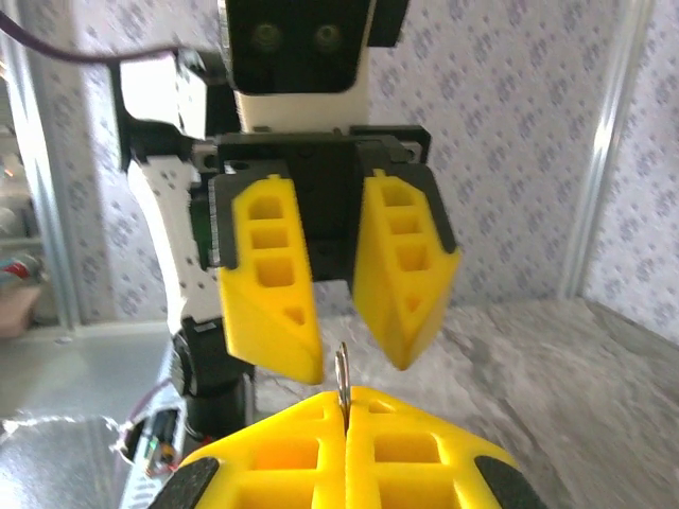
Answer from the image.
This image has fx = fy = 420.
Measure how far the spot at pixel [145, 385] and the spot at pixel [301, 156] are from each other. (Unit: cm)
53.4
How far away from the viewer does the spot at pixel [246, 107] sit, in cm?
15.6
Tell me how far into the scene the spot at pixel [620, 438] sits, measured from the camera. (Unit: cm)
49.9
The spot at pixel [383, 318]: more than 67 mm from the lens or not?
yes
